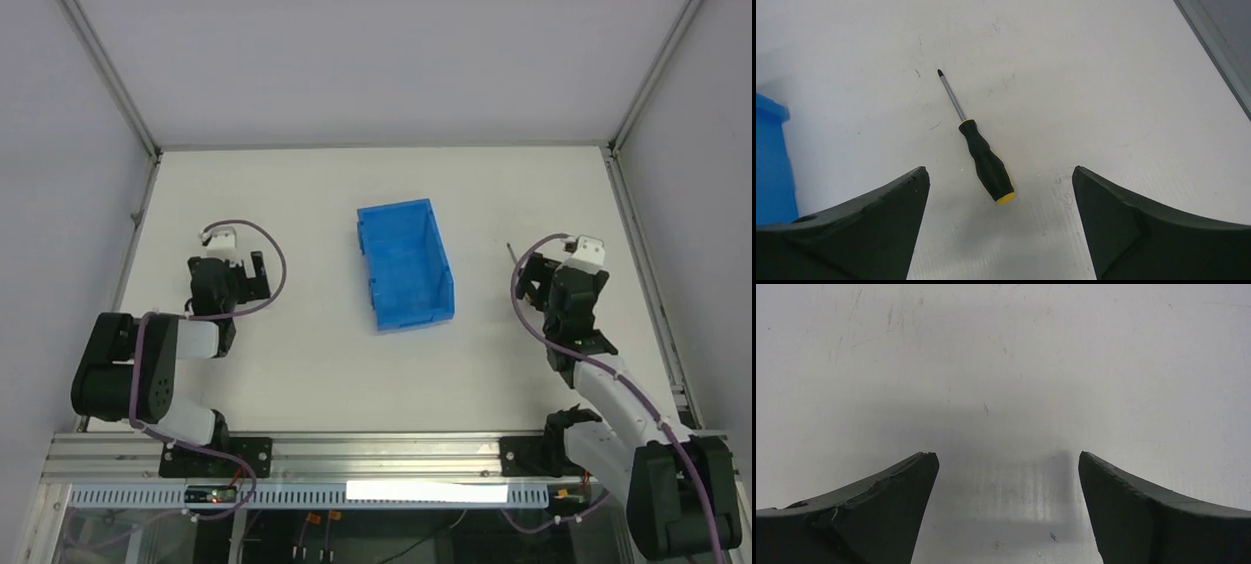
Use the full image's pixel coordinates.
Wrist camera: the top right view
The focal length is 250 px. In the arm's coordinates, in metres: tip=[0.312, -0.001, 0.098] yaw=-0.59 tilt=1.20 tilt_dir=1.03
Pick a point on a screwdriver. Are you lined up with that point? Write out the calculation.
Screwdriver: pixel (982, 153)
Spot straight below the gripper: (1012, 189)
Gap right in the image ≈ -0.027 m
Gap up in the image ≈ 0.034 m
Image right, in the arm's axes = (cos(yaw), sin(yaw)) = (cos(-0.59), sin(-0.59)) = (0.831, -0.556)
Image up, in the arm's axes = (-sin(yaw), cos(yaw)) = (0.556, 0.831)
Move = gap right × image right + gap up × image up = -0.027 × (0.831, -0.556) + 0.034 × (0.556, 0.831) = (-0.004, 0.043) m
Goal = tip + move = (0.312, -0.001) + (-0.004, 0.043) = (0.308, 0.042) m
Distance to move = √((-0.004)² + 0.043²) = 0.043 m
Lined up (within 0.02 m)? 0.043 ≥ 0.02, so no
